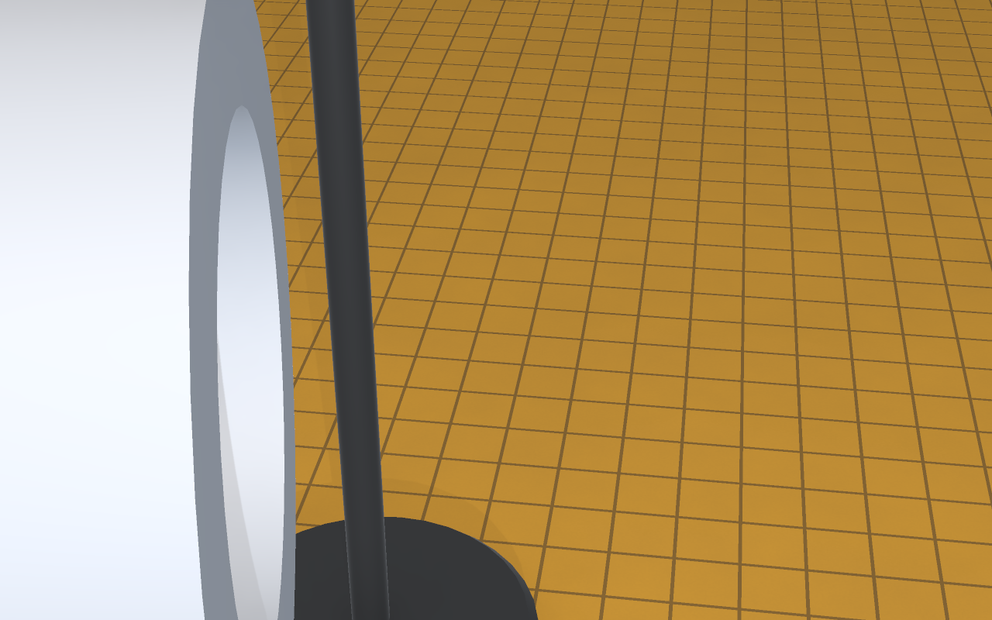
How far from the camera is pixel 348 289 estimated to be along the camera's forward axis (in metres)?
0.392

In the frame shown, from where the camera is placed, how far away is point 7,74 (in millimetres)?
157

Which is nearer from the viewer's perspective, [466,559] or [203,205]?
[203,205]

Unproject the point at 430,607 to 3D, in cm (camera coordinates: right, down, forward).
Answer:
(-2.0, 9.2, 46.3)

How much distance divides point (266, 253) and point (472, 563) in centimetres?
26.3

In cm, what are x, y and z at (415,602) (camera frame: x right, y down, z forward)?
(-2.5, 9.0, 46.5)

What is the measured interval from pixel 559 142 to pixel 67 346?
0.645 m

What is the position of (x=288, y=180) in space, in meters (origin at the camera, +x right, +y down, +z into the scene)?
(-0.102, -0.064, 0.744)

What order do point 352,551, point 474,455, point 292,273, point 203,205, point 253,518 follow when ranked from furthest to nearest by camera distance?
1. point 292,273
2. point 474,455
3. point 352,551
4. point 253,518
5. point 203,205

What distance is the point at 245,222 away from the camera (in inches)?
9.13

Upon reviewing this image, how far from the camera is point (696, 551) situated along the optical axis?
0.506m

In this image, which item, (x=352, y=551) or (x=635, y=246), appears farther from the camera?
(x=635, y=246)

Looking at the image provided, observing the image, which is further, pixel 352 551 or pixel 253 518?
pixel 352 551

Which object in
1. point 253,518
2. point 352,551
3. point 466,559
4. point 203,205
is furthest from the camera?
point 466,559

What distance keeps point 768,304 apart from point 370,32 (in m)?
0.373

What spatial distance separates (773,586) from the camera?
1.612 ft

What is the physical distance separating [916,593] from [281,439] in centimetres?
30.9

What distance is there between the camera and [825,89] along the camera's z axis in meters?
0.836

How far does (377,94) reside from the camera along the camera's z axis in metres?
0.833

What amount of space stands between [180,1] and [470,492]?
381 millimetres

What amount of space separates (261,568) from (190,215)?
92 millimetres

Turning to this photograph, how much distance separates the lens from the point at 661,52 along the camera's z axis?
884 mm

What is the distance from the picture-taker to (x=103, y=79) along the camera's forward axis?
157 mm
